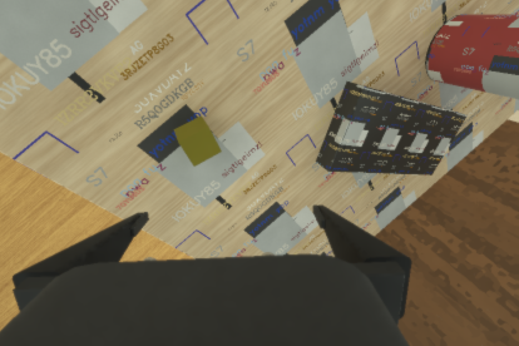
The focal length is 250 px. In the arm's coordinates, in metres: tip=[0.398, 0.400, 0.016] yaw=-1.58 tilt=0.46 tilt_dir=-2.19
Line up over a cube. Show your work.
Cube: at (197, 141)
Spot straight below the gripper: (199, 149)
Offset right in the image ≈ -0.001 m
Offset up in the image ≈ 0.008 m
Image right, in the arm's axes = (cos(yaw), sin(yaw)) = (cos(-1.58), sin(-1.58)) = (-0.009, -1.000)
Image up, in the arm's axes = (-sin(yaw), cos(yaw)) = (1.000, -0.009)
Move = offset right × image right + offset up × image up = -0.001 × (-0.009, -1.000) + 0.008 × (1.000, -0.009) = (0.008, 0.001) m
Goal = tip + move = (0.398, 0.400) + (0.008, 0.001) = (0.406, 0.401) m
Distance to move = √(0.008² + 0.001²) = 0.008 m
Lined up before the move (within 0.02 m)? 0.008 < 0.02, so yes
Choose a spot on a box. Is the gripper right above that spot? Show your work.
Box: at (386, 133)
Spot straight below the gripper: (199, 149)
Offset right in the image ≈ 0.213 m
Offset up in the image ≈ -0.031 m, after correcting for the viewing angle (in raw pixels, the point is above the landing spot)
Image right, in the arm's axes = (cos(yaw), sin(yaw)) = (cos(-1.58), sin(-1.58)) = (-0.009, -1.000)
Image up, in the arm's axes = (-sin(yaw), cos(yaw)) = (1.000, -0.009)
Move = offset right × image right + offset up × image up = 0.213 × (-0.009, -1.000) + (-0.031) × (1.000, -0.009) = (-0.033, -0.213) m
Goal = tip + move = (0.398, 0.400) + (-0.033, -0.213) = (0.365, 0.187) m
Distance to move = √((-0.033)² + (-0.213)²) = 0.216 m
Lined up (within 0.02 m)? 0.216 ≥ 0.02, so no
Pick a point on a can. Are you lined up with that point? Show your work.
Can: at (508, 54)
Spot straight below the gripper: (199, 149)
Offset right in the image ≈ 0.276 m
Offset up in the image ≈ 0.057 m
Image right, in the arm's axes = (cos(yaw), sin(yaw)) = (cos(-1.58), sin(-1.58)) = (-0.009, -1.000)
Image up, in the arm's axes = (-sin(yaw), cos(yaw)) = (1.000, -0.009)
Move = offset right × image right + offset up × image up = 0.276 × (-0.009, -1.000) + 0.057 × (1.000, -0.009) = (0.055, -0.277) m
Goal = tip + move = (0.398, 0.400) + (0.055, -0.277) = (0.453, 0.123) m
Distance to move = √(0.055² + (-0.277)²) = 0.282 m
Lined up (within 0.02 m)? 0.282 ≥ 0.02, so no
